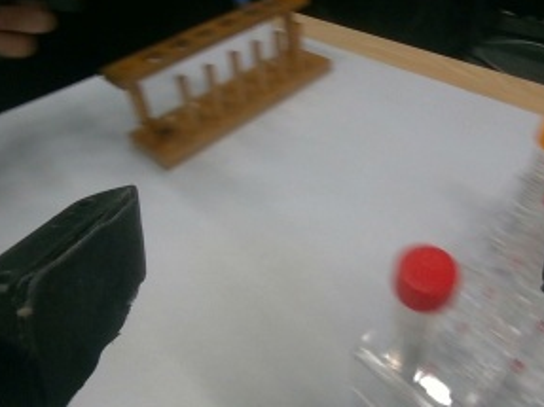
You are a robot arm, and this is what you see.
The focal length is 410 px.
(1) Is the width of the cap seen at 427,267 above 0.8 cm?
Solution: Yes.
(2) Find the depth of the cap seen at 427,267.
Solution: 13.5 cm.
